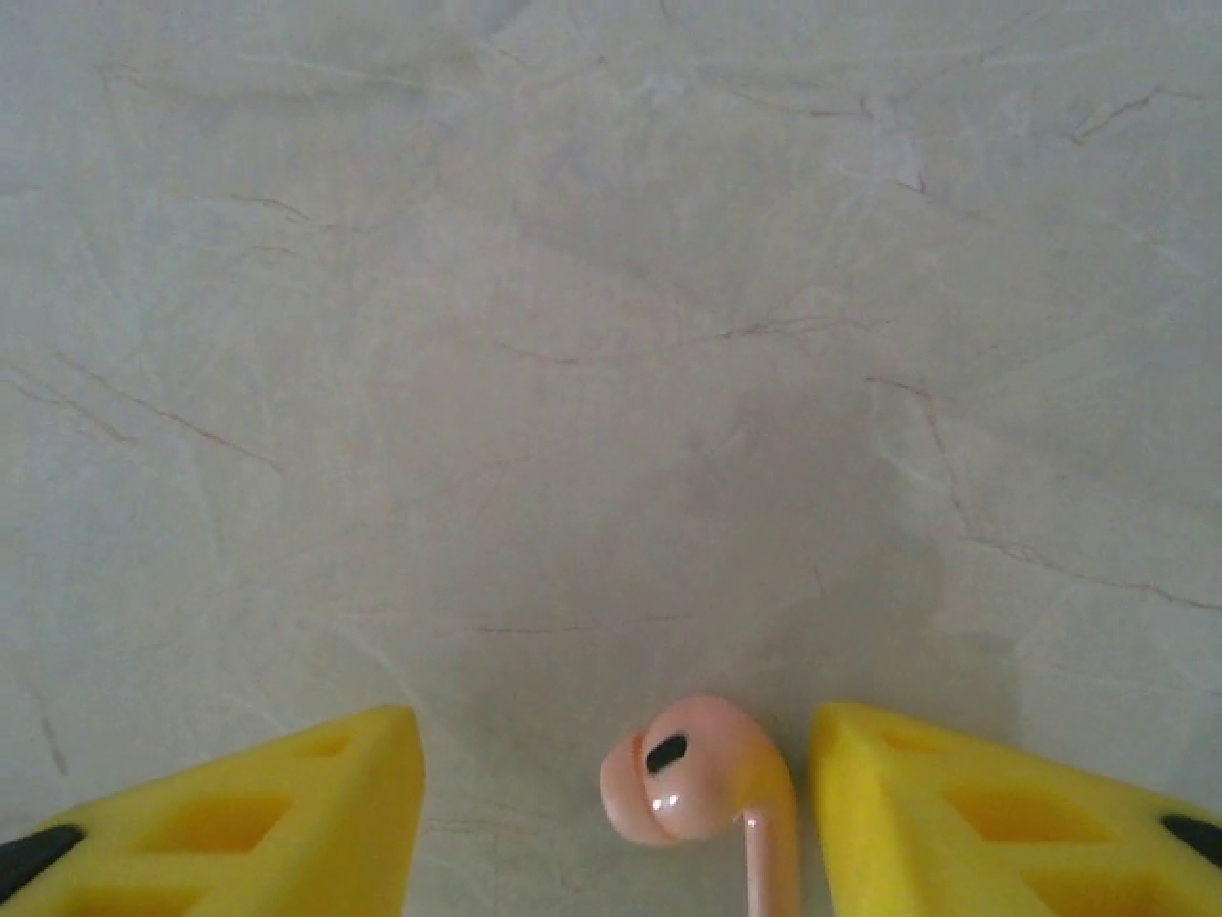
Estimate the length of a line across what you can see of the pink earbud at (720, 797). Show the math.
Real size ≈ 2.4 cm
Edges: (627, 738), (795, 844)
Size in pixels = √((795 − 627)² + (844 − 738)²) = 199 px
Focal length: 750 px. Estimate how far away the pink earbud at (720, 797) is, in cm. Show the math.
Distance = focal length × real size ÷ size in pixels = 750 × 2.4 ÷ 199 = 9.0 cm
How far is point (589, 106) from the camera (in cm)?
10.0
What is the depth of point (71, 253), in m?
0.120
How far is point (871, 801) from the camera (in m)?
0.072
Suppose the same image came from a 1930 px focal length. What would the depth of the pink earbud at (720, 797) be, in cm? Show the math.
Distance = focal length × real size ÷ size in pixels = 1930 × 2.4 ÷ 199 = 23.3 cm
